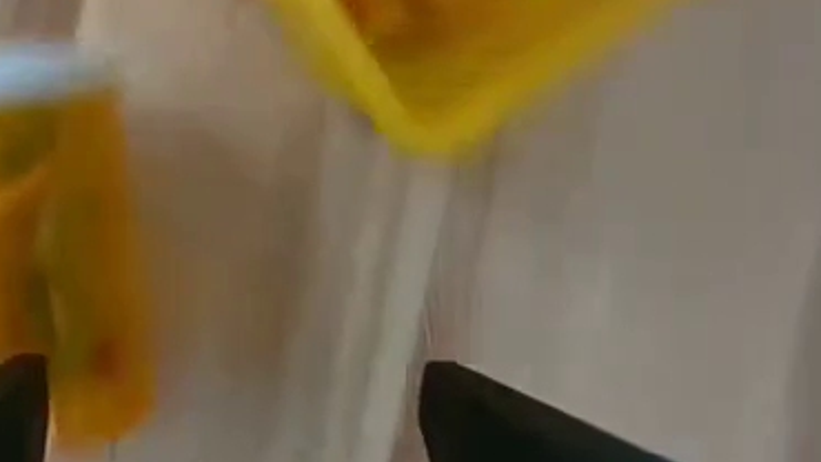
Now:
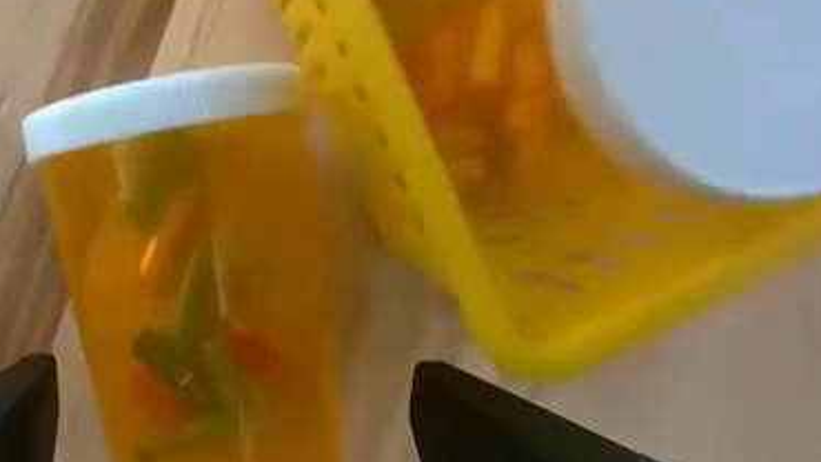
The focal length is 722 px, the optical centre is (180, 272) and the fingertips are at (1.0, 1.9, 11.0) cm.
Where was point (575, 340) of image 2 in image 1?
[471, 113]
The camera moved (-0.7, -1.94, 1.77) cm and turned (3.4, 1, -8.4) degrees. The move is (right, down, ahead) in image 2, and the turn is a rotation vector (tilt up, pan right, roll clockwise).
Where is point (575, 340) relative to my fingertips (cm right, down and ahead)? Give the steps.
Match in image 1: (471, 113)
Lens distortion: small
Without the rotation = (471, 113) rotated by (-3.4, -1, 8.4) degrees = (470, 201)
Shift in y = 201 - 340 = -139 px
Pixels from centre = 201 - 272 = -71 px
Depth = (focal length * move down - pixels from centre * move ahead) / shift = (722 * (-1.94) - (-71) * 1.77) / (-139) = (-1400.68 - (-125.67)) / (-139) = -1275.01 / (-139) = 9.2 cm
Right of the camera = (x - centre x) * depth / focal length = (575 - 180) * 9.2 / 722 = 5.0 cm
Down from the camera = (y - centre y) * depth / focal length = (340 - 272) * 9.2 / 722 = 0.9 cm
From the fingertips = (right, down, depth) - fingertips = (5.0, 0.9, 9.2) - (1.0, 1.9, 11.0) = (4.0, -1.0, -1.8) cm
Between the fingers? maybe
